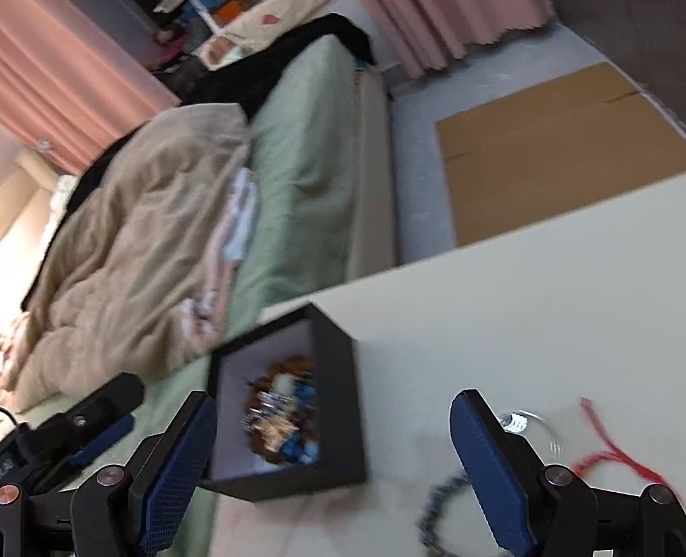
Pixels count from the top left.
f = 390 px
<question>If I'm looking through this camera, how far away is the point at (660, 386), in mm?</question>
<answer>152 mm</answer>
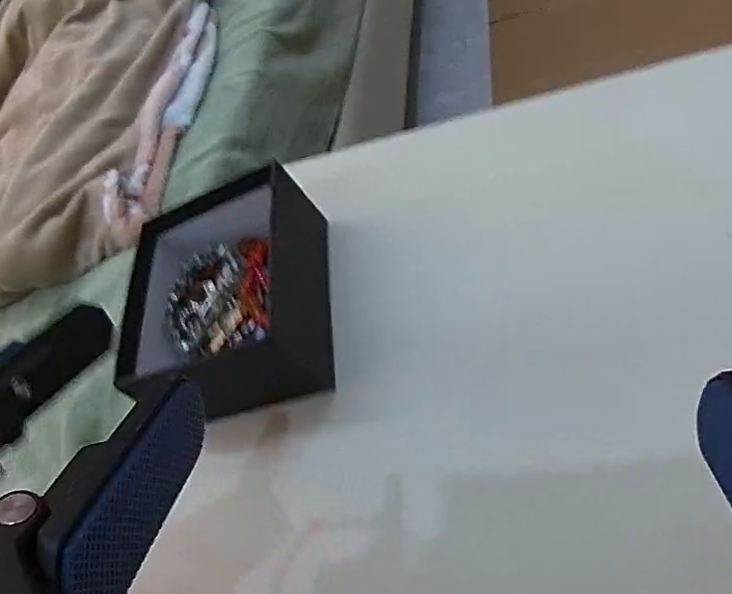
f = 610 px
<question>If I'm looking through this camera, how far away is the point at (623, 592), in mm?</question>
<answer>194 mm</answer>
